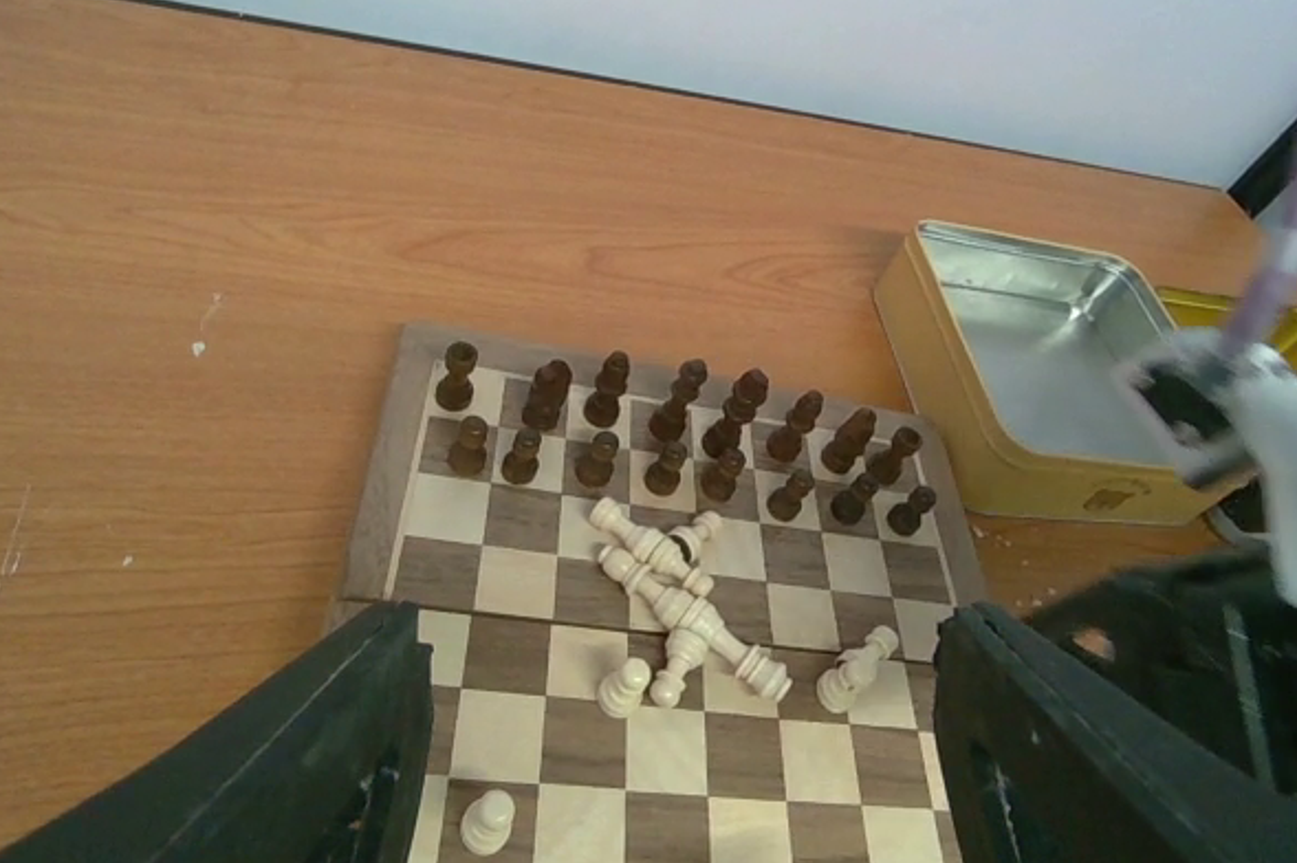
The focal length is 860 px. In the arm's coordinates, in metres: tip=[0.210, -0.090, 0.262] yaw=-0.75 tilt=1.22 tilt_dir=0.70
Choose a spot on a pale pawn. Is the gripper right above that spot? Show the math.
Pale pawn: at (848, 679)
Spot straight below the gripper: below the picture
Gap right in the picture ≈ 0.138 m
Gap up in the picture ≈ 0.103 m
Picture right, in the arm's axes = (cos(yaw), sin(yaw)) = (cos(-0.75), sin(-0.75)) = (0.732, -0.682)
Picture up, in the arm's axes = (-sin(yaw), cos(yaw)) = (0.682, 0.732)
Move = gap right × picture right + gap up × picture up = 0.138 × (0.732, -0.682) + 0.103 × (0.682, 0.732) = (0.171, -0.019) m
New position = tip + move = (0.210, -0.090) + (0.171, -0.019) = (0.381, -0.109) m
Distance to move = √(0.171² + (-0.019)²) = 0.172 m
Lined up (within 0.02 m)? 0.172 ≥ 0.02, so no
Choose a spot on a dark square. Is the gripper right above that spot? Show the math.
Dark square: at (439, 573)
Spot straight below the gripper: below the picture
Gap right in the picture ≈ -0.028 m
Gap up in the picture ≈ 0.127 m
Picture right, in the arm's axes = (cos(yaw), sin(yaw)) = (cos(-0.75), sin(-0.75)) = (0.732, -0.682)
Picture up, in the arm's axes = (-sin(yaw), cos(yaw)) = (0.682, 0.732)
Move = gap right × picture right + gap up × picture up = -0.028 × (0.732, -0.682) + 0.127 × (0.682, 0.732) = (0.066, 0.112) m
New position = tip + move = (0.210, -0.090) + (0.066, 0.112) = (0.276, 0.022) m
Distance to move = √(0.066² + 0.112²) = 0.130 m
Lined up (within 0.02 m)? 0.130 ≥ 0.02, so no
